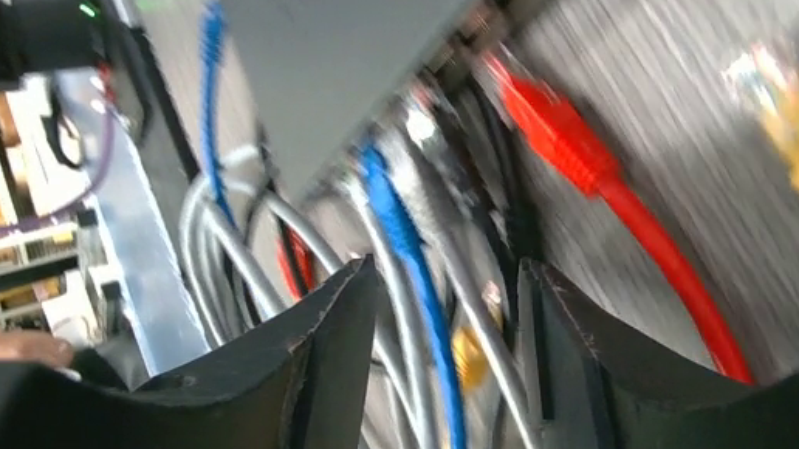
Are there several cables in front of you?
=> Yes, several.
How far to the left or right of where the gripper is pointing is the plugs at (558,133) in millimeters?
=> right 25 millimetres
What depth does the camera see the plugs at (558,133) at in millimeters?
=> 137 millimetres
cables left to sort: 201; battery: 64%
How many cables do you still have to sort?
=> 201 cables
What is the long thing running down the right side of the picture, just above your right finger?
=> It is a red cable with a red plug on its end.
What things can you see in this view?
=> I can see grey, blue, black and red cables with plugs, a flat grey panel, some yellow pieces, and my two dark gripper fingers.
